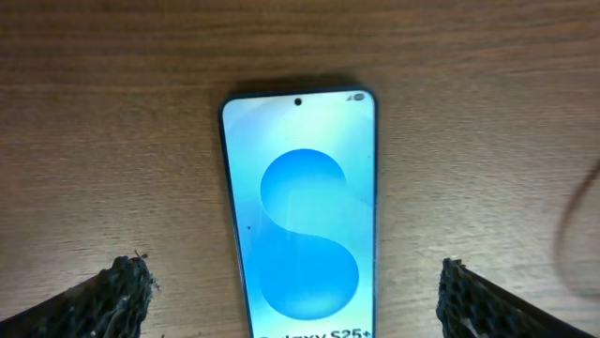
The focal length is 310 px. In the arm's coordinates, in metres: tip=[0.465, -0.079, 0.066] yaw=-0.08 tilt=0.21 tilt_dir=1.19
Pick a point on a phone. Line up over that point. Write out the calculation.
Phone: pixel (298, 136)
Where the gripper would land: (290, 203)
Offset right in the image ≈ 0.004 m
Offset up in the image ≈ 0.035 m
Image right, in the arm's axes = (cos(yaw), sin(yaw)) = (cos(-0.08), sin(-0.08)) = (0.997, -0.080)
Image up, in the arm's axes = (-sin(yaw), cos(yaw)) = (0.080, 0.997)
Move = offset right × image right + offset up × image up = 0.004 × (0.997, -0.080) + 0.035 × (0.080, 0.997) = (0.007, 0.035) m
Goal = tip + move = (0.465, -0.079) + (0.007, 0.035) = (0.472, -0.044) m
Distance to move = √(0.007² + 0.035²) = 0.036 m
Lined up to begin with (within 0.02 m)? 0.036 ≥ 0.02, so no
